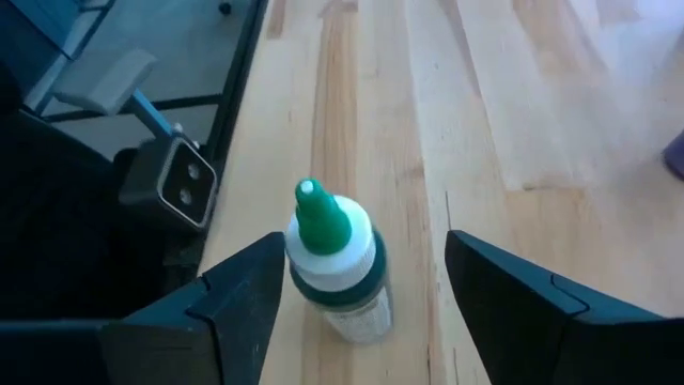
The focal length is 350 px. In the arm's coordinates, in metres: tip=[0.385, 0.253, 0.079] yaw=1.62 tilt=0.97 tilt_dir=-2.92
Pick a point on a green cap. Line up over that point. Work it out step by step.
Green cap: pixel (324, 225)
Going straight down, the gripper lands at: (374, 250)
Offset right in the picture ~ -0.009 m
Offset up in the picture ~ -0.002 m
Picture right, in the arm's axes = (cos(yaw), sin(yaw)) = (cos(1.62), sin(1.62)) = (-0.049, 0.999)
Picture up, in the arm's axes = (-sin(yaw), cos(yaw)) = (-0.999, -0.049)
Move = offset right * picture right + offset up * picture up = -0.009 * (-0.049, 0.999) + (-0.002) * (-0.999, -0.049) = (0.002, -0.009) m
Target = tip + move = (0.385, 0.253) + (0.002, -0.009) = (0.387, 0.244) m
Length of the move = sqrt(0.002**2 + (-0.009)**2) = 0.009 m
Already lined up (within 0.02 m)? 0.009 < 0.02, so yes
